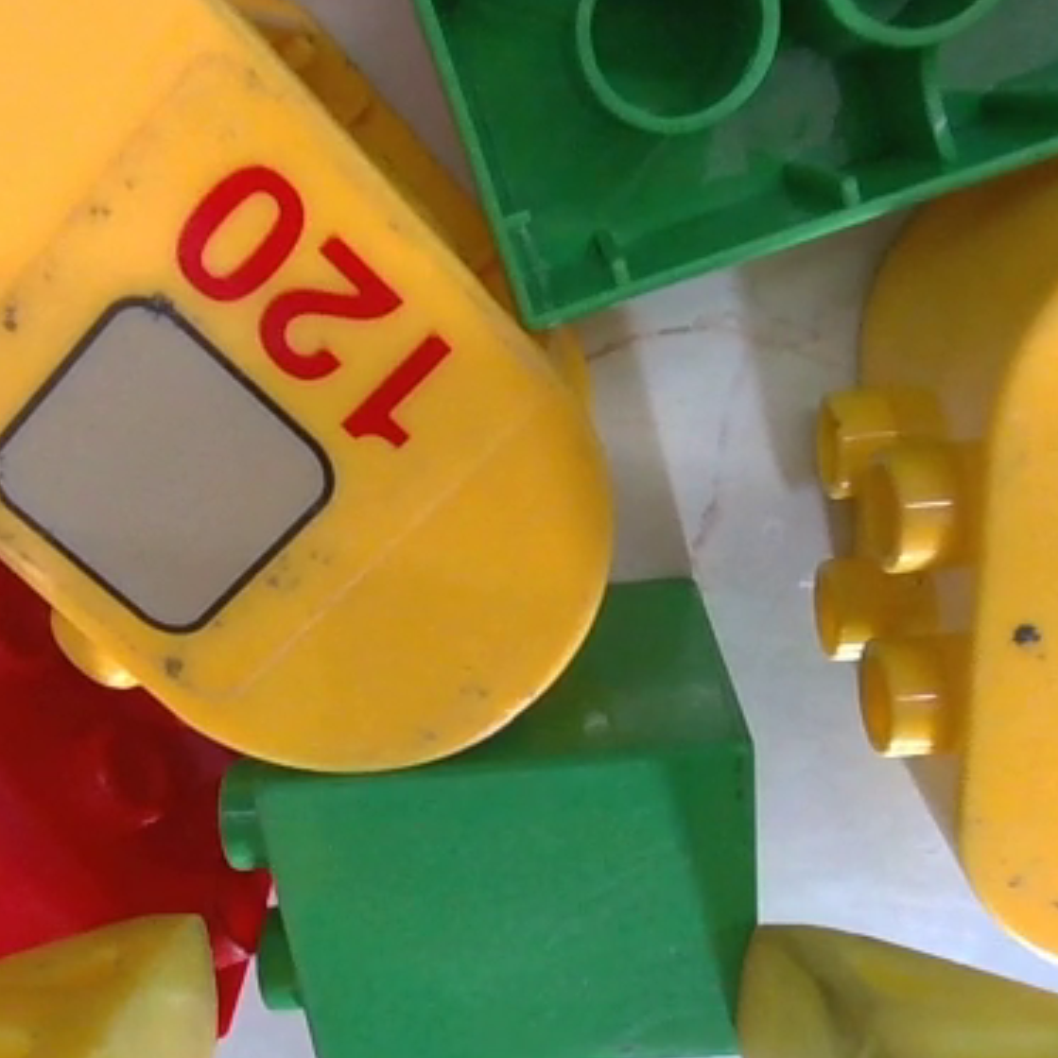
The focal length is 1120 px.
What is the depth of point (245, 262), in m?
0.071
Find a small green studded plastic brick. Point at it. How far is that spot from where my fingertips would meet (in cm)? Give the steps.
Where the fingertips would meet: at (492, 971), depth ≈ 9.4 cm
Small green studded plastic brick: at (529, 900), depth ≈ 9.1 cm
Ahead = object depth - fingertip depth = 9.1 - 9.4 = -0.3 cm
Right of the fingertips ≈ 0.3 cm
Down from the fingertips ≈ -0.7 cm
Straight-line distance = sqrt(ahead^2 + right^2 + down^2) = sqrt((-0.3)^2 + 0.3^2 + (-0.7)^2) = 0.8 cm
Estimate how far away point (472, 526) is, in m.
0.077
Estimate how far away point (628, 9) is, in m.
0.084
